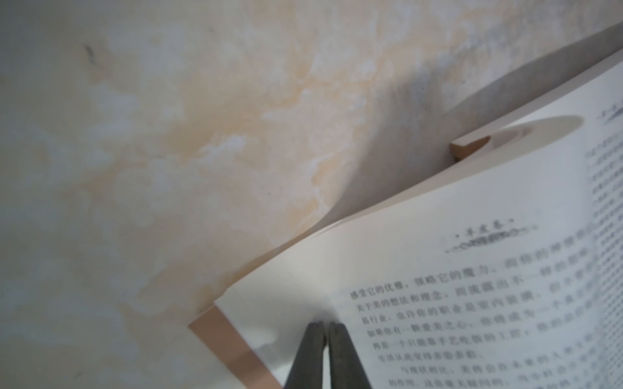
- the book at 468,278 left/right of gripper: right
